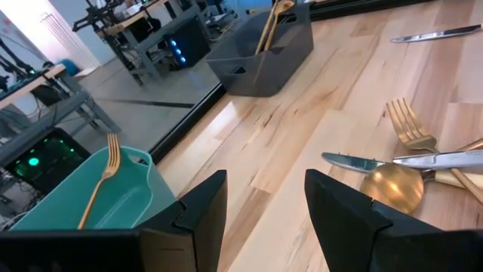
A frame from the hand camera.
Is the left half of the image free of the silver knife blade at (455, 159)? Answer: yes
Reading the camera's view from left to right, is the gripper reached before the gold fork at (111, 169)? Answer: no
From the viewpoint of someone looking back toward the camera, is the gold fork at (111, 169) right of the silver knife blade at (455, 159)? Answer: yes
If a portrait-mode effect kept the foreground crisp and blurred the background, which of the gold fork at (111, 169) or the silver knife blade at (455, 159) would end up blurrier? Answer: the gold fork
